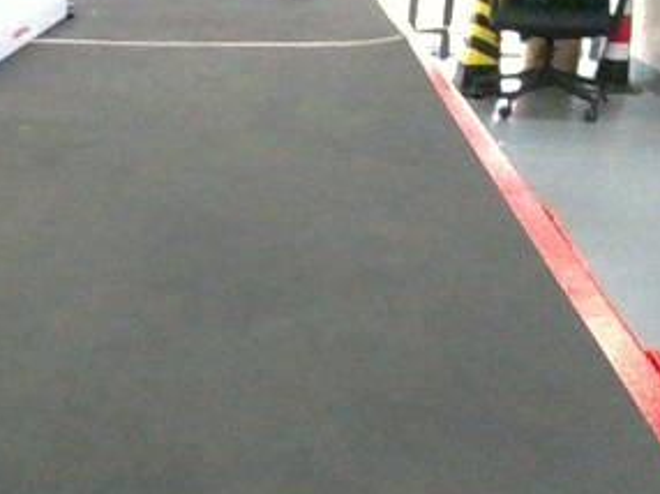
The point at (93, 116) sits 108.2 cm from the camera.
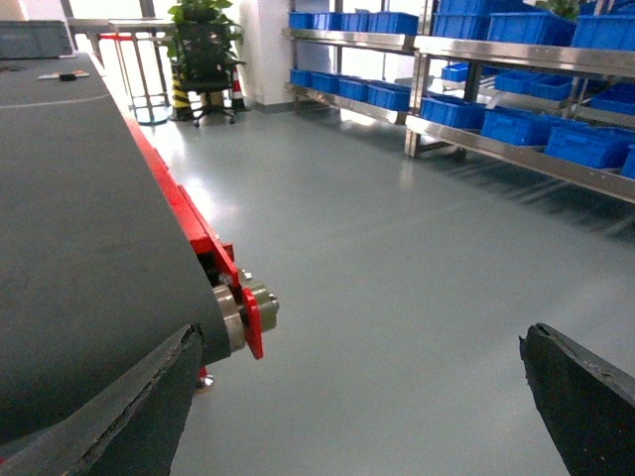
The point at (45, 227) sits 60.1 cm from the camera.
